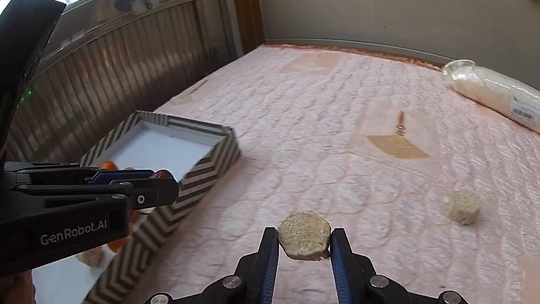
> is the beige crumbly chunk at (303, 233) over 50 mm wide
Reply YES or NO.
NO
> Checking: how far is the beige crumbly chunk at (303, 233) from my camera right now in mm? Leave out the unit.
115
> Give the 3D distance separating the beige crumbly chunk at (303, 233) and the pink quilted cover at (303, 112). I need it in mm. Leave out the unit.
236
